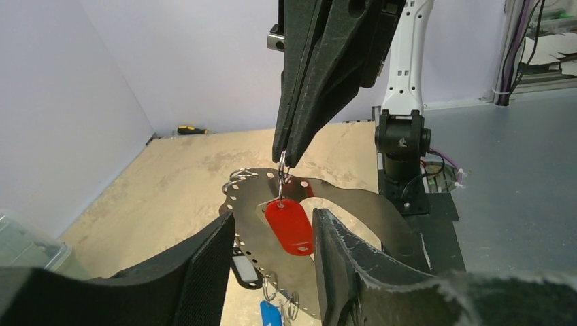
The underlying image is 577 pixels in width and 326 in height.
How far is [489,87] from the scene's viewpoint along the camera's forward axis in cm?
71.8

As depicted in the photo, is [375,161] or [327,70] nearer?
[327,70]

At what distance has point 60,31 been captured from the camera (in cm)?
71.9

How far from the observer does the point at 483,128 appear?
64.8 centimetres

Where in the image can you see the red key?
(273, 217)

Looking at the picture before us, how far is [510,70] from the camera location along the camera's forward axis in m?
0.657

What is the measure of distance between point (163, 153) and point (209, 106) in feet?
0.652

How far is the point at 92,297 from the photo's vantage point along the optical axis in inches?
1.72

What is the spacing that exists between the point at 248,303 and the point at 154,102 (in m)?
0.747

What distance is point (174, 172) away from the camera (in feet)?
2.561

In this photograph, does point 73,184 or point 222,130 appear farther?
point 222,130

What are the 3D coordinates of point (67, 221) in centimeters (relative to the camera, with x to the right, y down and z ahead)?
(-55.0, 14.1, 71.1)

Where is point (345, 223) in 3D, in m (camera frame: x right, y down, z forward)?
(0.097, 0.106, 0.529)

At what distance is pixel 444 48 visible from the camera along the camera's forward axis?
68.3 centimetres

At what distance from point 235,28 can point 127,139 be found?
1.573 ft

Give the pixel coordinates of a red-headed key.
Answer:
[290,224]

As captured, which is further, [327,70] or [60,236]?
[60,236]

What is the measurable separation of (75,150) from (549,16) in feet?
4.635

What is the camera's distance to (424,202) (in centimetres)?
51.5
